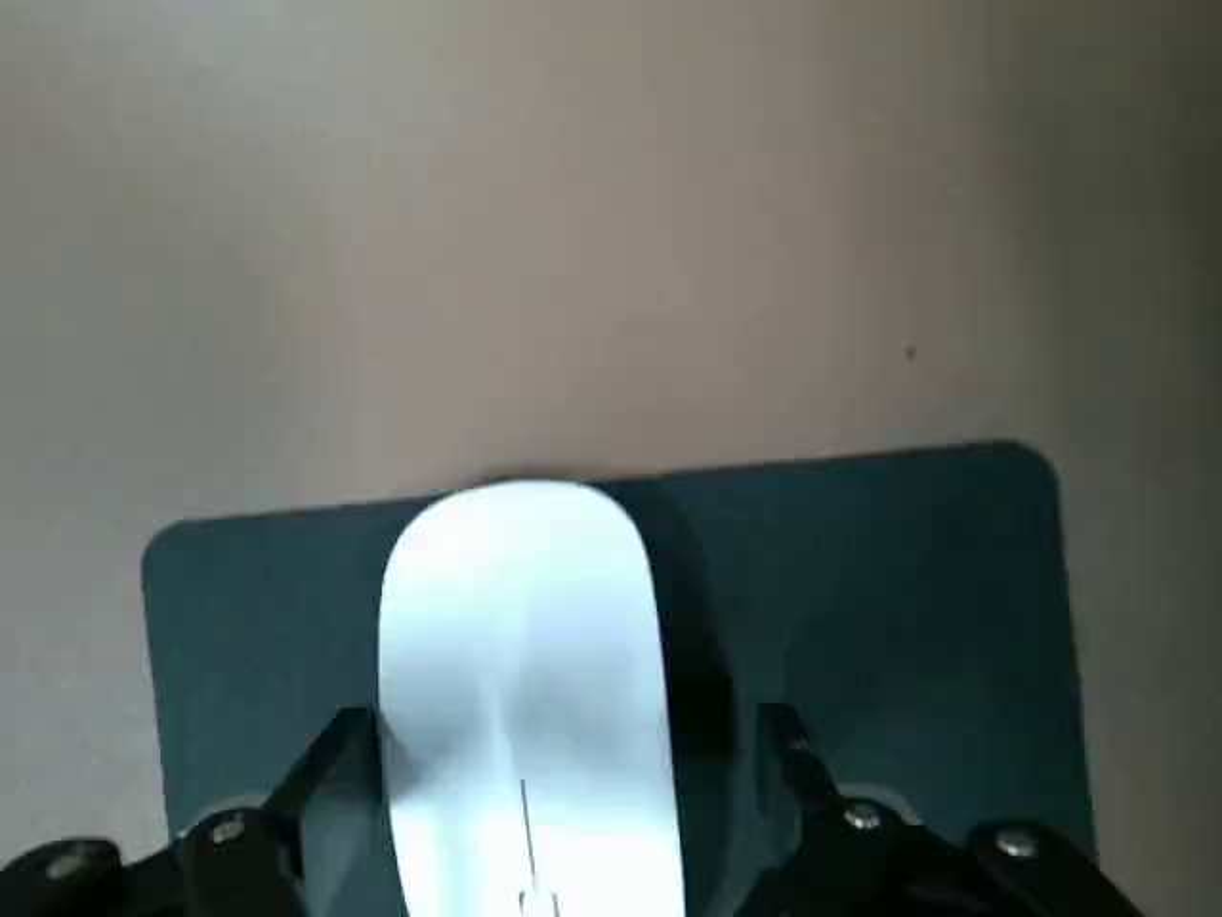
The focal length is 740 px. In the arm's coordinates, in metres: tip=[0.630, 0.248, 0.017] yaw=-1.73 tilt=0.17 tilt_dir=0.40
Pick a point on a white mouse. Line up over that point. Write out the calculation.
White mouse: at (526, 671)
Spot straight below the gripper: (573, 720)
Gap right in the picture ≈ -0.007 m
Gap up in the picture ≈ 0.014 m
Picture right, in the arm's axes = (cos(yaw), sin(yaw)) = (cos(-1.73), sin(-1.73)) = (-0.159, -0.987)
Picture up, in the arm's axes = (-sin(yaw), cos(yaw)) = (0.987, -0.159)
Move = gap right × picture right + gap up × picture up = -0.007 × (-0.159, -0.987) + 0.014 × (0.987, -0.159) = (0.015, 0.005) m
Target = tip + move = (0.630, 0.248) + (0.015, 0.005) = (0.645, 0.253) m
Distance to move = √(0.015² + 0.005²) = 0.016 m
Already lined up (within 0.02 m)? 0.016 < 0.02, so yes
